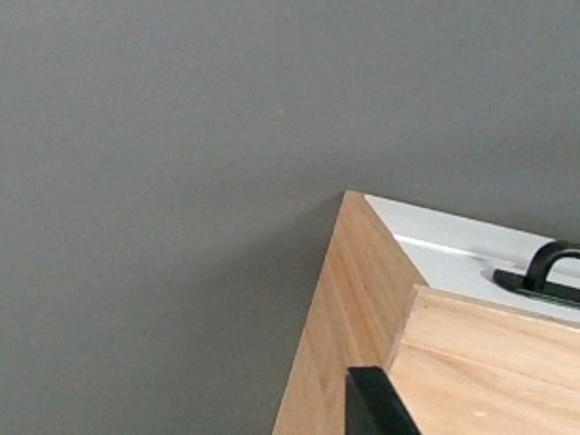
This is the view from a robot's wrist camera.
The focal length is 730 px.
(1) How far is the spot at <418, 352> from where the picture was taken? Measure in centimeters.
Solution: 42.9 centimeters
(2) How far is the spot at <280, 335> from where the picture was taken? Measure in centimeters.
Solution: 65.1 centimeters
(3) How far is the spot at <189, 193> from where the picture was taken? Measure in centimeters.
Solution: 60.3 centimeters
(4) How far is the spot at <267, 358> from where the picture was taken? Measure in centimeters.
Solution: 65.7 centimeters
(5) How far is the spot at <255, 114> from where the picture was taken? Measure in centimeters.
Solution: 58.9 centimeters
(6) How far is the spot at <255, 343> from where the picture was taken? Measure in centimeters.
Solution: 65.1 centimeters
